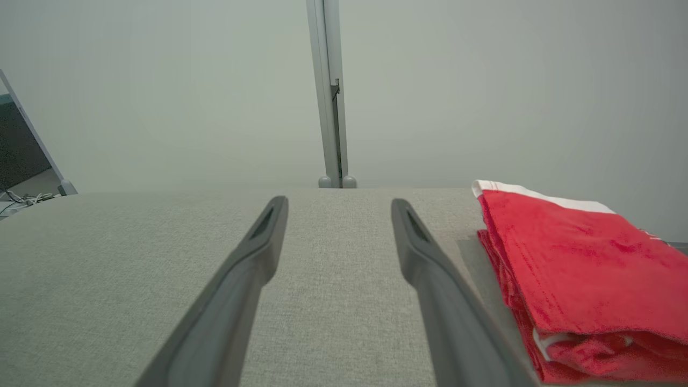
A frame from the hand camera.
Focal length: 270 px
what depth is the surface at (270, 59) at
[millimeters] 623 millimeters.
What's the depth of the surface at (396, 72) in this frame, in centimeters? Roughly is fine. 60 centimeters.
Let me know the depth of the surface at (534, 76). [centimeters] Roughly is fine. 56 centimeters.
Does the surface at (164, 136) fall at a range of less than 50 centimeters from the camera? Nope.
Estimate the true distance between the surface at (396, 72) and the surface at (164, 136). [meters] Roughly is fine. 0.67 meters.
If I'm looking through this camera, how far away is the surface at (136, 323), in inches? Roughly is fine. 9 inches.
